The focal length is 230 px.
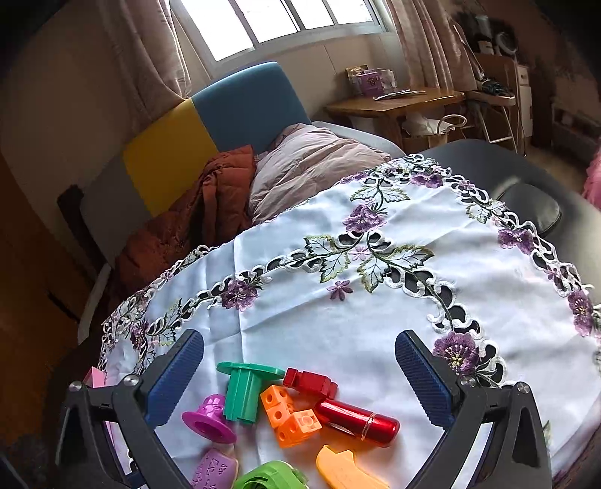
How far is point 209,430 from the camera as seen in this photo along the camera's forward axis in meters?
0.17

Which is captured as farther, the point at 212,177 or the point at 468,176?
the point at 212,177

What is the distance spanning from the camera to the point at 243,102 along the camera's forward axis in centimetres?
70.1

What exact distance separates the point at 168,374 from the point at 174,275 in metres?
0.40

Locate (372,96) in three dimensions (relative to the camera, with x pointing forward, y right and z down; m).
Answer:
(0.849, 0.348, -0.789)

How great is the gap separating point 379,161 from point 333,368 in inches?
17.55

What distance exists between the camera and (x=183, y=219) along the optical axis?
0.62m

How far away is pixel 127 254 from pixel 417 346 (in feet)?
2.96

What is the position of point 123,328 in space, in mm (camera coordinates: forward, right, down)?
(369, -369, 137)

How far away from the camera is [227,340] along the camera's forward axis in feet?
0.88

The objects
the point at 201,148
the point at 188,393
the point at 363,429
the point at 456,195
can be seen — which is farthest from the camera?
the point at 201,148

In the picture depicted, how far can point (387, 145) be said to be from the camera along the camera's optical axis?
1.643 feet

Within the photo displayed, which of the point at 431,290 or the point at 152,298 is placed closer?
the point at 431,290

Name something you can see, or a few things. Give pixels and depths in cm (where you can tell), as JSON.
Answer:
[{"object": "rust blanket", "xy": [195, 214], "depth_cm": 61.0}, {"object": "dark round table", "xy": [488, 165]}, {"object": "pink quilt", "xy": [311, 161], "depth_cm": 51.0}, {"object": "cloth", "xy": [338, 308], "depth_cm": 24.6}, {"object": "wooden desk", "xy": [398, 101], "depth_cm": 67.3}]

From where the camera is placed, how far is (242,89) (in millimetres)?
677

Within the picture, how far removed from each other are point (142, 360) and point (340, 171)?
0.53 m

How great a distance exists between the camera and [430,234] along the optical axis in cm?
26.0

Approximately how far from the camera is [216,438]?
17.0cm
